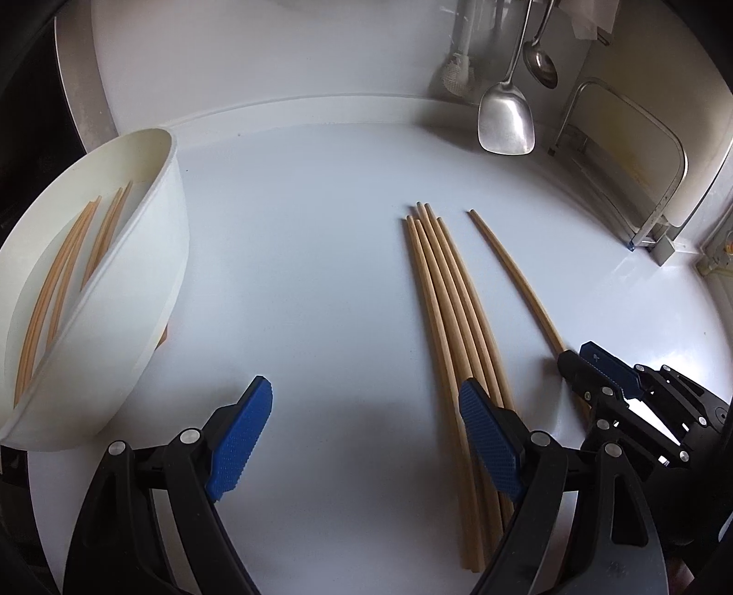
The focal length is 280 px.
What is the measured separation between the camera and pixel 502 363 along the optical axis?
0.507 ft

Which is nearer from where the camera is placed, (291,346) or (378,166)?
(291,346)

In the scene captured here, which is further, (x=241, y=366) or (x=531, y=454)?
(x=241, y=366)

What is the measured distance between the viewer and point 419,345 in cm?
15.8

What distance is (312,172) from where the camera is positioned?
247 mm

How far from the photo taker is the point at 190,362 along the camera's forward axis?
141mm

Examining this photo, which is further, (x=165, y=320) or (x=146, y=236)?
(x=165, y=320)

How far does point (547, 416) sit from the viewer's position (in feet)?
0.445

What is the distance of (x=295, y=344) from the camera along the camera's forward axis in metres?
0.153

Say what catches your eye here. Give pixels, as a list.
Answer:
- bowl (67, 256)

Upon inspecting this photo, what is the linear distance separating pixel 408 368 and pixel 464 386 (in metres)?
0.043

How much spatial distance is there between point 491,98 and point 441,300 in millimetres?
268

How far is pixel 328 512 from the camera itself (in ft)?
0.345

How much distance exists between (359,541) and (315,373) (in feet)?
0.304

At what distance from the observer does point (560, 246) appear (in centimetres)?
22.1

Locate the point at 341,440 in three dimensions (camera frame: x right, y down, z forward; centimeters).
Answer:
(-1.2, 7.0, 12.7)

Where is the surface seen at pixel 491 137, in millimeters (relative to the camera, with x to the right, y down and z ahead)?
(150, -194, 278)
